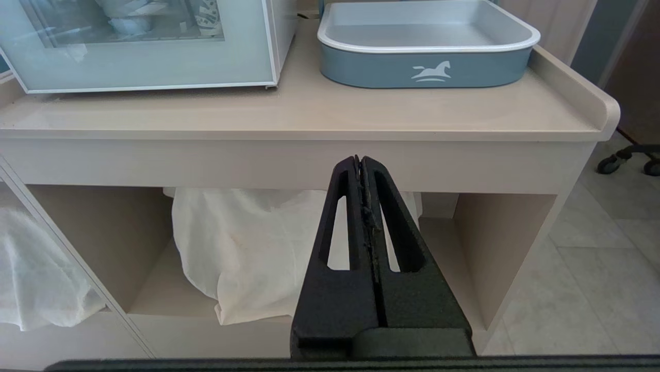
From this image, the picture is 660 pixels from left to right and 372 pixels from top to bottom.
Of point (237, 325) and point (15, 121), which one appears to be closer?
point (15, 121)

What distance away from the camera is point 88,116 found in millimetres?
465

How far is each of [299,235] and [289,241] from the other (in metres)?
0.028

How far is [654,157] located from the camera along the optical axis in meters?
1.665

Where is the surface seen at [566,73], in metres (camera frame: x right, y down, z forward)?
(0.328, -0.153, 0.451)

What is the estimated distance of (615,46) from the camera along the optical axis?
1.836m

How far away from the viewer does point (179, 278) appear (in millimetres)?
835

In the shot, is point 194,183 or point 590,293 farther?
point 590,293

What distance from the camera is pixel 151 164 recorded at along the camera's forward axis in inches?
18.33

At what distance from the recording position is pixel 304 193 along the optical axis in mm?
625

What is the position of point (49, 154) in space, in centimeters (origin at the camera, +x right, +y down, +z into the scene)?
(-39.4, -4.3, 46.9)

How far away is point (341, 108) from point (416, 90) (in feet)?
0.409

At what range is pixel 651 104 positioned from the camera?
173.1 centimetres

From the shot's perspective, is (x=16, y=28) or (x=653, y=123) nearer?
(x=16, y=28)

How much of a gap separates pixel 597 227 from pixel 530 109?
4.542ft

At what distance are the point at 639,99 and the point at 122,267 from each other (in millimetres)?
2503

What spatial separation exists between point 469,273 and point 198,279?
2.138 feet

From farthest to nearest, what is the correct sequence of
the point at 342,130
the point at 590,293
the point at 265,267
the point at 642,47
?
the point at 642,47 → the point at 590,293 → the point at 265,267 → the point at 342,130

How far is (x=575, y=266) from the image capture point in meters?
1.297

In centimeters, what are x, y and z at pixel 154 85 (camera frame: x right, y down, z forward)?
(-25.6, -14.7, 49.0)

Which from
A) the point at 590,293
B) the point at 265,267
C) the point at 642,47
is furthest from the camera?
the point at 642,47

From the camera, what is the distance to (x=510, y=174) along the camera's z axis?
449 millimetres

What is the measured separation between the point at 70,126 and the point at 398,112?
1.440ft
